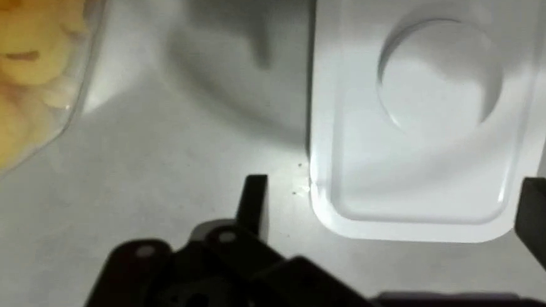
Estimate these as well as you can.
Where along the depth axis is point (356,56), counting from the camera?
a: 21.9 cm
b: 52.0 cm
c: 80.0 cm
d: 33.7 cm
a: 21.9 cm
distance from camera to point (373,1)?
a: 10.8 cm
b: 5.6 cm
c: 20.9 cm
c: 20.9 cm
Are the camera and point (491,31) separated by more than 47 cm?
a: No
b: Yes
a: No
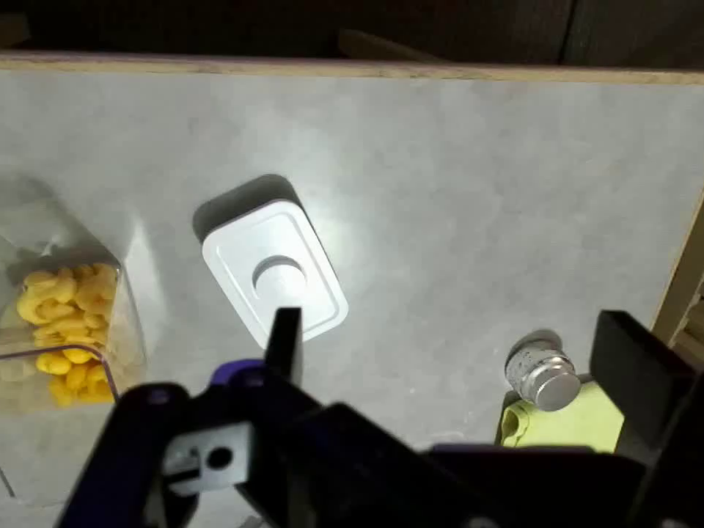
Where along the depth axis is point (68,459), counting from the camera?
a: 52.9 cm
b: 102.8 cm
a: 52.9 cm
distance from camera to point (455,147)?
a: 26.6 cm
b: 54.6 cm
b: 54.6 cm
Are the camera and point (609,230) separated by more than 80 cm?
a: Yes
b: No
b: No
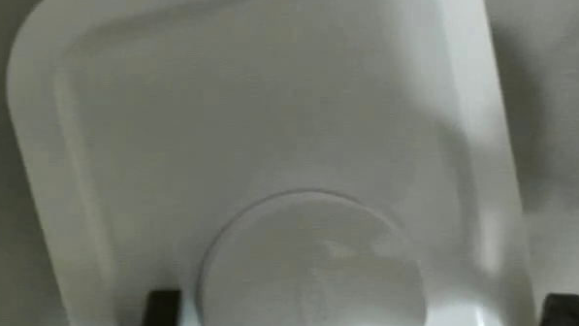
Where along the depth axis is point (578,75), counting from the camera?
a: 20.1 cm
b: 12.9 cm
a: 20.1 cm
distance from camera to point (28,248)?
a: 4.3 cm
b: 2.1 cm
c: 8.7 cm
d: 17.8 cm
d: 17.8 cm
Are the camera and point (410,206) separated by more than 30 cm?
a: No
b: Yes
a: No
